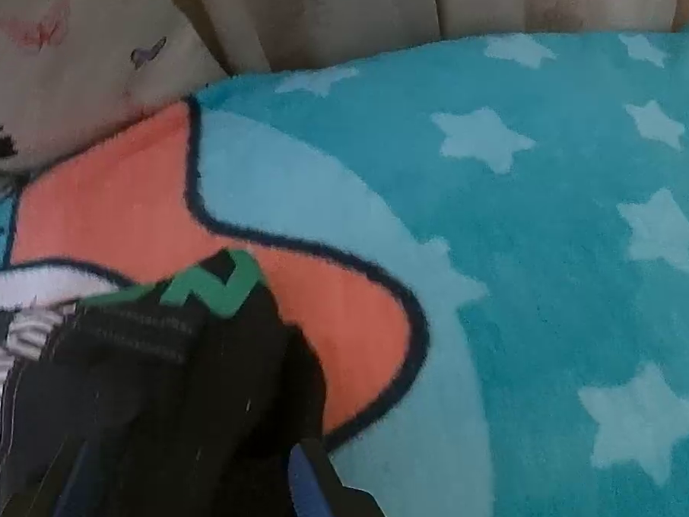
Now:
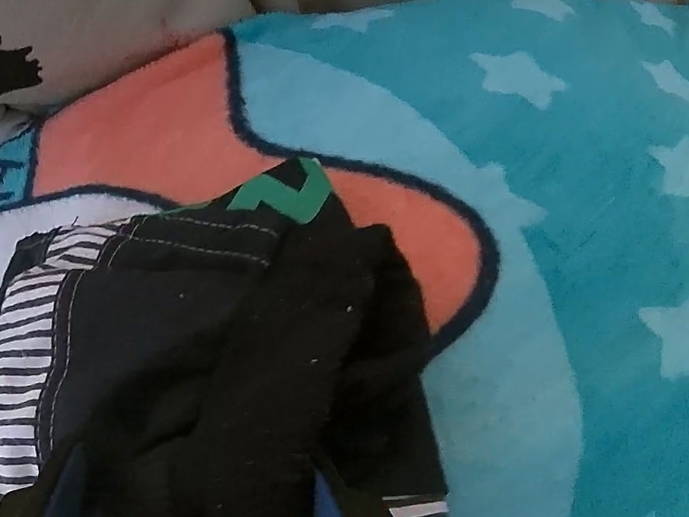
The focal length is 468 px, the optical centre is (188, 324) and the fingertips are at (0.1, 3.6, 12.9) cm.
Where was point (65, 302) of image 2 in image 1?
[11, 389]
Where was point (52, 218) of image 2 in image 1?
[22, 289]
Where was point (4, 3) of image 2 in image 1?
out of view
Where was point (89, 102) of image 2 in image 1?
[64, 171]
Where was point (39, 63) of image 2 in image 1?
[12, 138]
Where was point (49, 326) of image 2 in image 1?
out of view
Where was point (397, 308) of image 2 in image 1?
[300, 405]
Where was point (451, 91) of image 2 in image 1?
[405, 159]
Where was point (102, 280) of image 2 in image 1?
[46, 366]
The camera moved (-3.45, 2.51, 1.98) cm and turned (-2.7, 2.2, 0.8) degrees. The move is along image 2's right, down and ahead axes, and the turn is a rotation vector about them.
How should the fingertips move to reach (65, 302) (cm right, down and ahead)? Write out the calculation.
Match in image 1: (11, 389)
Lens distortion: too large to triangulate
Depth by eye ~ 15.0 cm
Right of the camera = (x - centre x) * depth / focal length = (65 - 188) * 15.0 / 468 = -3.9 cm
Down from the camera = (y - centre y) * depth / focal length = (302 - 324) * 15.0 / 468 = -0.7 cm
From the fingertips = (right, down, depth) - fingertips = (-3.9, -0.7, 15.0) - (0.1, 3.6, 12.9) = (-4.0, -4.3, 2.1) cm
Between the fingers? no
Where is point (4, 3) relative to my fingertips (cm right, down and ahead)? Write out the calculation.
Match in image 1: out of view, so can't triangulate
Depth by eye ~ 17.6 cm
Right of the camera ~ -9.0 cm
Down from the camera ~ -15.7 cm
From the fingertips = (right, down, depth) - fingertips = (-9.0, -15.7, 17.6) - (0.1, 3.6, 12.9) = (-9.1, -19.3, 4.7) cm
Between the fingers? no
